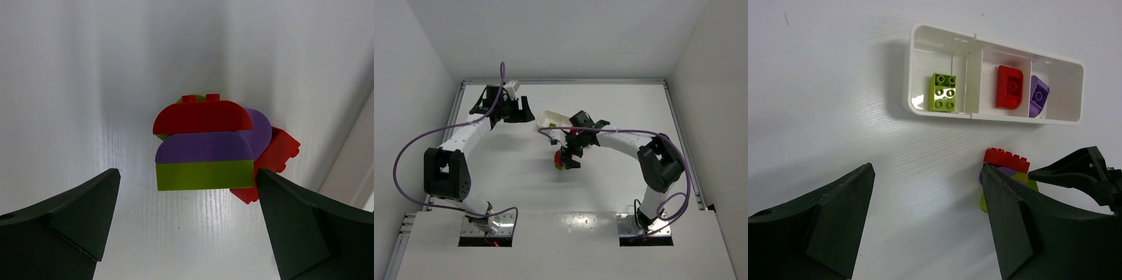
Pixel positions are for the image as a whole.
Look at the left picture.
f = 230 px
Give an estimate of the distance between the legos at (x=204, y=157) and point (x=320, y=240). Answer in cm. about 8.1 centimeters
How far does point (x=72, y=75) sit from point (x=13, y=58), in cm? about 5.5 centimeters
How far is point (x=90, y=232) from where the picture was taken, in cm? about 10.7 centimeters
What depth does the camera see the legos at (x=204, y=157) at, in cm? about 14.7 centimeters
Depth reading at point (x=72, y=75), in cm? about 20.4 centimeters
